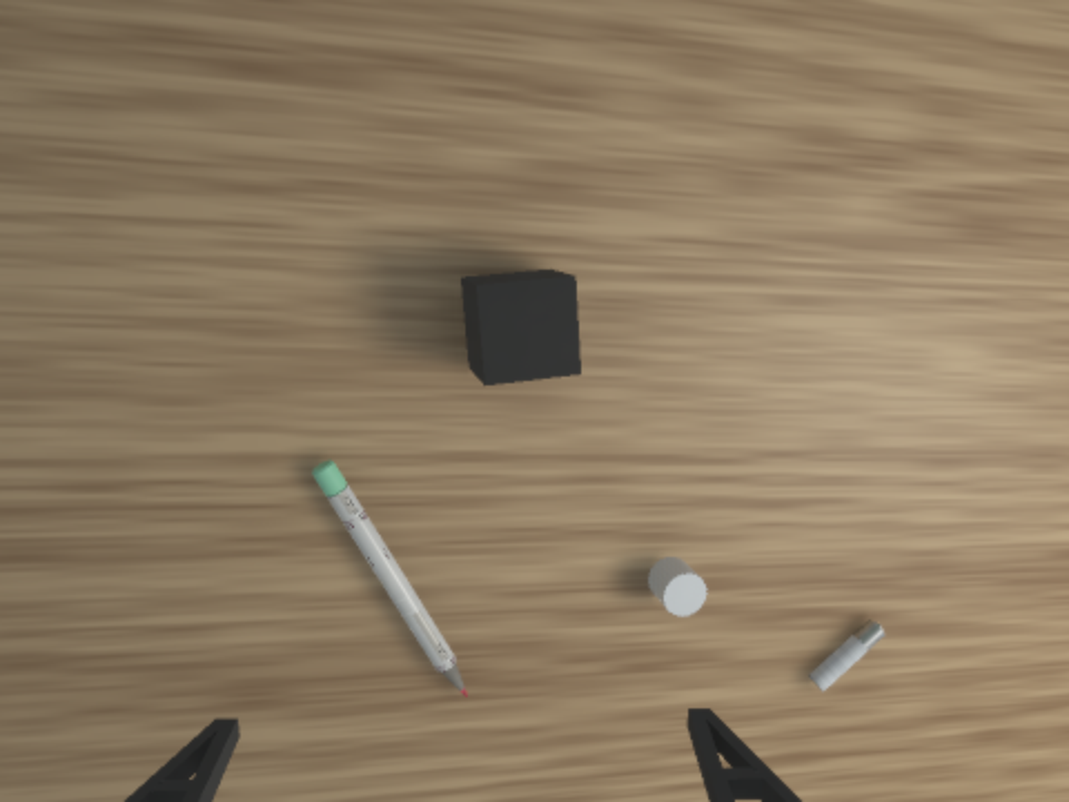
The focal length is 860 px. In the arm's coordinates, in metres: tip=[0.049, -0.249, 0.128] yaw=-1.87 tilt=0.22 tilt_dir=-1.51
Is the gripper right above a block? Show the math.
Block: at (522, 326)
Spot straight below the gripper: (390, 452)
Error right in the picture ≈ 0.051 m
Error up in the picture ≈ 0.059 m
Picture right, in the arm's axes = (cos(yaw), sin(yaw)) = (cos(-1.87), sin(-1.87)) = (-0.295, -0.956)
Picture up, in the arm's axes = (-sin(yaw), cos(yaw)) = (0.956, -0.295)
Move = error right × picture right + error up × picture up = 0.051 × (-0.295, -0.956) + 0.059 × (0.956, -0.295) = (0.041, -0.066) m
Goal = tip + move = (0.049, -0.249) + (0.041, -0.066) = (0.090, -0.315) m
Distance to move = √(0.041² + (-0.066)²) = 0.078 m
Lined up (within 0.02 m)? 0.078 ≥ 0.02, so no
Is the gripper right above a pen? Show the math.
Pen: at (388, 571)
Spot straight below the gripper: (390, 452)
Error right in the picture ≈ -0.004 m
Error up in the picture ≈ -0.051 m
Picture right, in the arm's axes = (cos(yaw), sin(yaw)) = (cos(-1.87), sin(-1.87)) = (-0.295, -0.956)
Picture up, in the arm's axes = (-sin(yaw), cos(yaw)) = (0.956, -0.295)
Move = error right × picture right + error up × picture up = -0.004 × (-0.295, -0.956) + (-0.051) × (0.956, -0.295) = (-0.048, 0.019) m
Goal = tip + move = (0.049, -0.249) + (-0.048, 0.019) = (0.001, -0.230) m
Distance to move = √((-0.048)² + 0.019²) = 0.052 m
Lined up (within 0.02 m)? 0.052 ≥ 0.02, so no
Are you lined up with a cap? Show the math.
Cap: at (678, 587)
Spot straight below the gripper: (390, 452)
Error right in the picture ≈ 0.128 m
Error up in the picture ≈ -0.069 m
Picture right, in the arm's axes = (cos(yaw), sin(yaw)) = (cos(-1.87), sin(-1.87)) = (-0.295, -0.956)
Picture up, in the arm's axes = (-sin(yaw), cos(yaw)) = (0.956, -0.295)
Move = error right × picture right + error up × picture up = 0.128 × (-0.295, -0.956) + (-0.069) × (0.956, -0.295) = (-0.104, -0.102) m
Goal = tip + move = (0.049, -0.249) + (-0.104, -0.102) = (-0.055, -0.351) m
Distance to move = √((-0.104)² + (-0.102)²) = 0.146 m
Lined up (within 0.02 m)? 0.146 ≥ 0.02, so no
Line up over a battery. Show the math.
Battery: at (847, 656)
Spot straight below the gripper: (390, 452)
Error right in the picture ≈ 0.227 m
Error up in the picture ≈ -0.124 m
Picture right, in the arm's axes = (cos(yaw), sin(yaw)) = (cos(-1.87), sin(-1.87)) = (-0.295, -0.956)
Picture up, in the arm's axes = (-sin(yaw), cos(yaw)) = (0.956, -0.295)
Move = error right × picture right + error up × picture up = 0.227 × (-0.295, -0.956) + (-0.124) × (0.956, -0.295) = (-0.186, -0.180) m
Goal = tip + move = (0.049, -0.249) + (-0.186, -0.180) = (-0.137, -0.429) m
Distance to move = √((-0.186)² + (-0.180)²) = 0.259 m
Lined up already (within 0.02 m)? 0.259 ≥ 0.02, so no
